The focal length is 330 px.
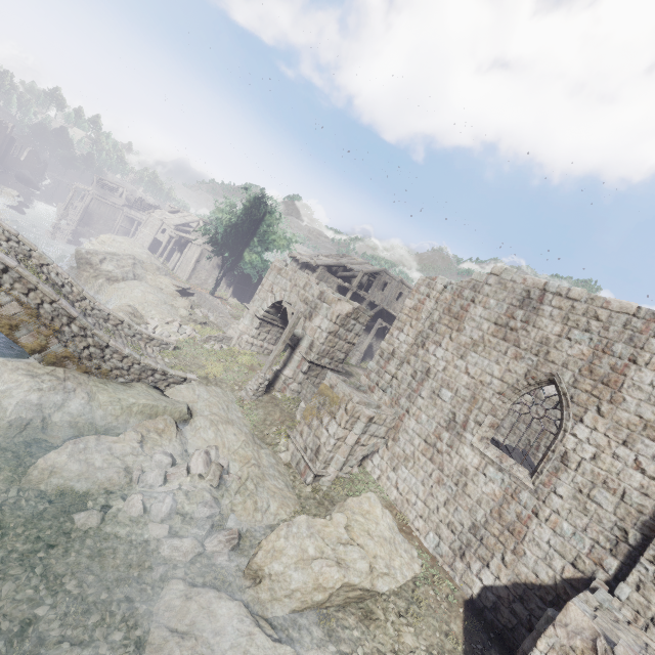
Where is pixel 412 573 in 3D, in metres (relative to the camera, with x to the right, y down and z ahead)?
(2.17, 6.25, 8.32)

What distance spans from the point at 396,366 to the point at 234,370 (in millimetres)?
8983

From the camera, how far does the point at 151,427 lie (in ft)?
36.5

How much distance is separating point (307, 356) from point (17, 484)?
11.4 meters

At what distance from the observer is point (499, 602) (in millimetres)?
9086

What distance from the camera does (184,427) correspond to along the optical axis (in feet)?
41.6

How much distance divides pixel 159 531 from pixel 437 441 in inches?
357

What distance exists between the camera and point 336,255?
117ft

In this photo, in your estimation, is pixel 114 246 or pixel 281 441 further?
pixel 114 246

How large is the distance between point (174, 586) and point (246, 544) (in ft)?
7.02

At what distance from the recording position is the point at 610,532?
26.7ft

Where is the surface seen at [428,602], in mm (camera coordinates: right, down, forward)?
(2799, 7630, 9094)

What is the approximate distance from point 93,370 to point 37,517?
5.90 metres

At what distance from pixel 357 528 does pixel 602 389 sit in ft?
25.5

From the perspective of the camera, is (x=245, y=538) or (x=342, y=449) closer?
(x=245, y=538)

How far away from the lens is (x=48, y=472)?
8602mm

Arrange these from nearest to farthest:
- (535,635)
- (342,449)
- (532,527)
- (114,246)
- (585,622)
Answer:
(585,622) → (535,635) → (532,527) → (342,449) → (114,246)

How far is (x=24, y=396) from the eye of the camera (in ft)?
32.3

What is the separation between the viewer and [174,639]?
6277 millimetres

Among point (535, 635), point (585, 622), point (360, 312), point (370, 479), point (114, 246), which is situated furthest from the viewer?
point (114, 246)

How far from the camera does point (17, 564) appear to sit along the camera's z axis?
670 centimetres

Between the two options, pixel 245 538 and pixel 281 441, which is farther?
pixel 281 441

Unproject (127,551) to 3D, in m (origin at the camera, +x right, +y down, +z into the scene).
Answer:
(-4.76, 5.32, 7.79)
